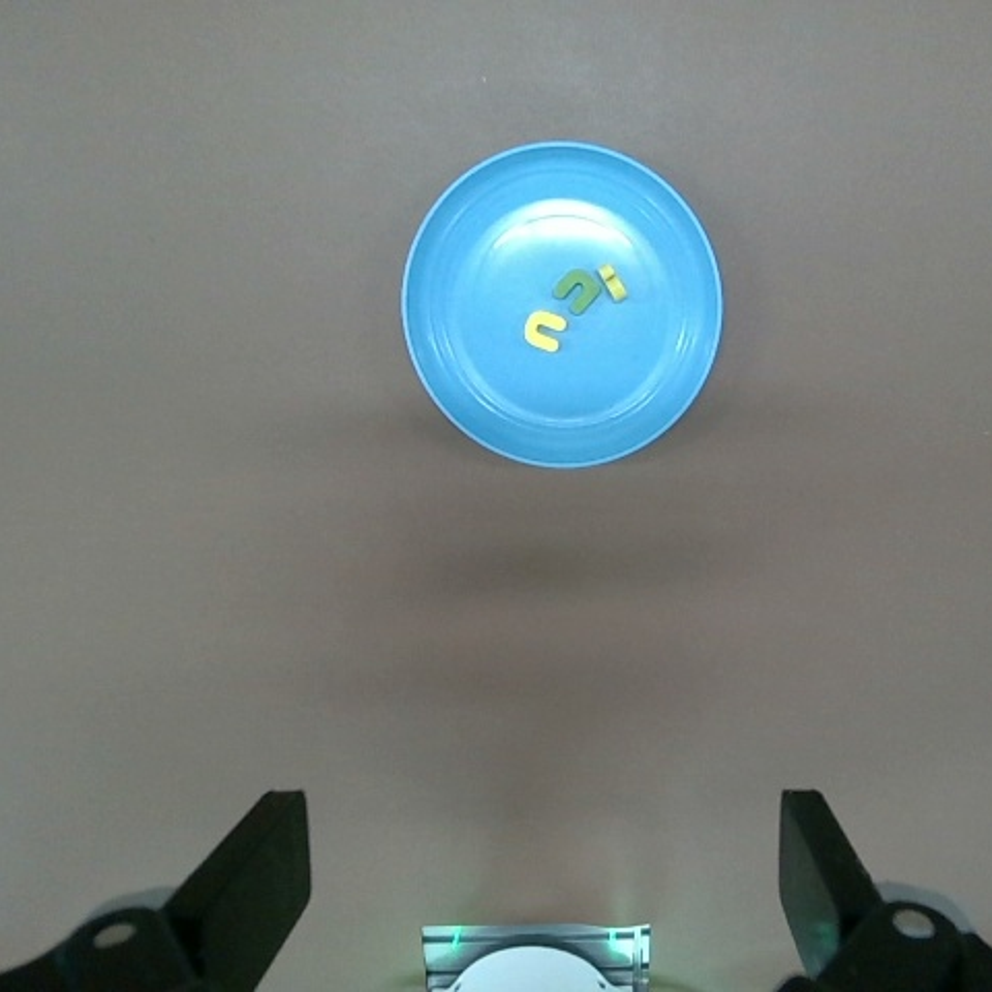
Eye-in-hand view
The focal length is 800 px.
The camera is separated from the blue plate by 52 cm.
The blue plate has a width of 20 cm.
